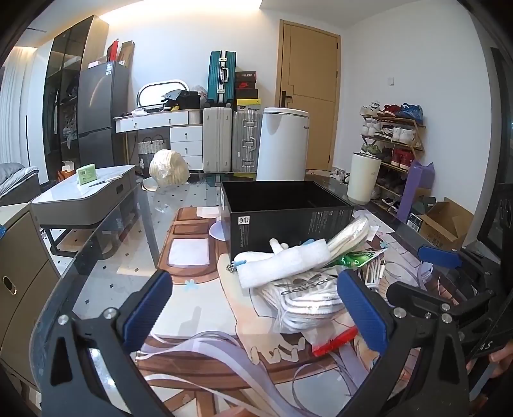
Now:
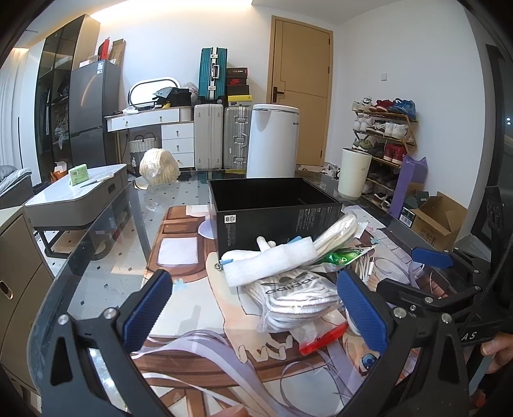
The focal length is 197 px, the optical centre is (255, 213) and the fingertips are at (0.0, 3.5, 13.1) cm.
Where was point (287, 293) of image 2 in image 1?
[303, 294]
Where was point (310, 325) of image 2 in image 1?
[323, 327]
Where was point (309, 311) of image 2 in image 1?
[326, 312]
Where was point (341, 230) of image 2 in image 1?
[354, 233]
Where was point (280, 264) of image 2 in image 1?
[294, 265]
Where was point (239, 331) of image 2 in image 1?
[251, 333]
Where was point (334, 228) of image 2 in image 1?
[347, 231]
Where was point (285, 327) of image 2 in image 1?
[301, 328]
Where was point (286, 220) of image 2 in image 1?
[298, 222]
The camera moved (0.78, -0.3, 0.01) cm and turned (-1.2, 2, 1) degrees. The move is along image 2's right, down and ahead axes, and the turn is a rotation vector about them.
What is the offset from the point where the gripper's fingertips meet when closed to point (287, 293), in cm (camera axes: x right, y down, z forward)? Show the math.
Same point in image 1: (303, 294)
Lens distortion: too large to triangulate
Estimated depth ≈ 13.6 cm
Right of the camera ≈ 2.4 cm
Down from the camera ≈ 5.9 cm
From the fingertips = (right, down, depth) − fingertips = (2.4, 5.9, 13.6) − (0.0, 3.5, 13.1) = (2.4, 2.4, 0.5) cm
Would the fingertips close on that exact spot? no
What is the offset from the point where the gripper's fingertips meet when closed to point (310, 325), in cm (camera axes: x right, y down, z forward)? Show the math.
Same point in image 1: (323, 327)
Lens distortion: too large to triangulate
Estimated depth ≈ 14.8 cm
Right of the camera ≈ 4.8 cm
Down from the camera ≈ 9.8 cm
From the fingertips = (right, down, depth) − fingertips = (4.8, 9.8, 14.8) − (0.0, 3.5, 13.1) = (4.8, 6.3, 1.7) cm
Would the fingertips close on that exact spot? no
